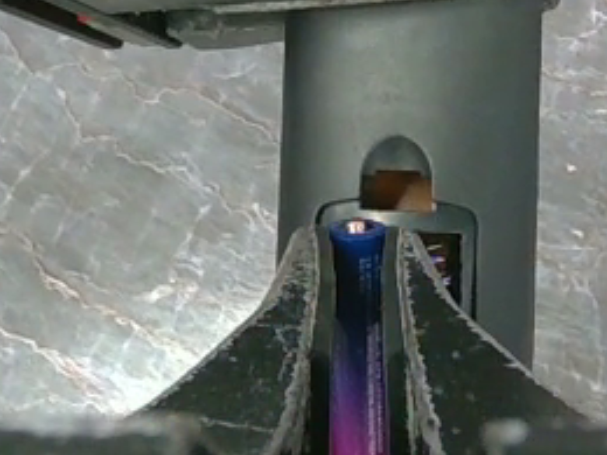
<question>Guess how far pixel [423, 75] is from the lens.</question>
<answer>15.2 centimeters</answer>
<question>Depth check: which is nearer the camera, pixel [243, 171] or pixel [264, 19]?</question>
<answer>pixel [264, 19]</answer>
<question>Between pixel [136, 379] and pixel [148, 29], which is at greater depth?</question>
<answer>pixel [136, 379]</answer>
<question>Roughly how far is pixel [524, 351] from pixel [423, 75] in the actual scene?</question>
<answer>5.0 centimeters</answer>
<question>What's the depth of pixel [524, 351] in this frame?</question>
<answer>15.7 centimeters</answer>
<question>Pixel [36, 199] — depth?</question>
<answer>37.4 centimeters</answer>
